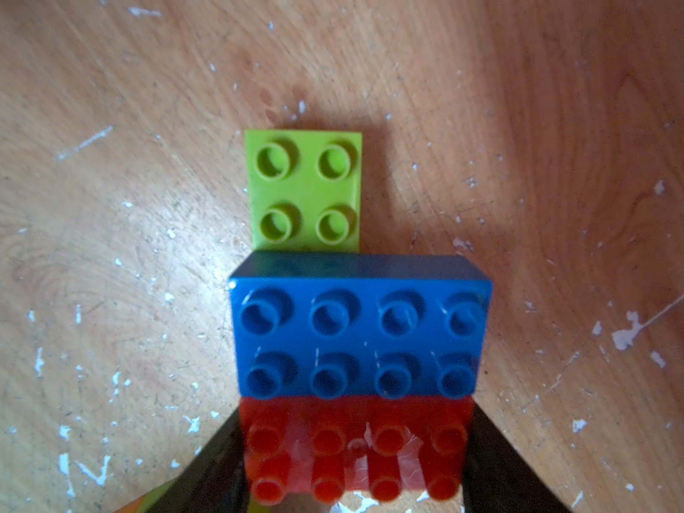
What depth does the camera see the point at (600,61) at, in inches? It's roughly 3.4 inches from the lens.
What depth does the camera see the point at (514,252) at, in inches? It's roughly 4.1 inches from the lens.
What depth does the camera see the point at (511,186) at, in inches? It's roughly 3.8 inches from the lens.
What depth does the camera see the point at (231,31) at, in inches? It's roughly 3.4 inches from the lens.
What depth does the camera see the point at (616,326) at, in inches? It's roughly 4.4 inches from the lens.
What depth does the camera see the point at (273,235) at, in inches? It's roughly 3.3 inches from the lens.
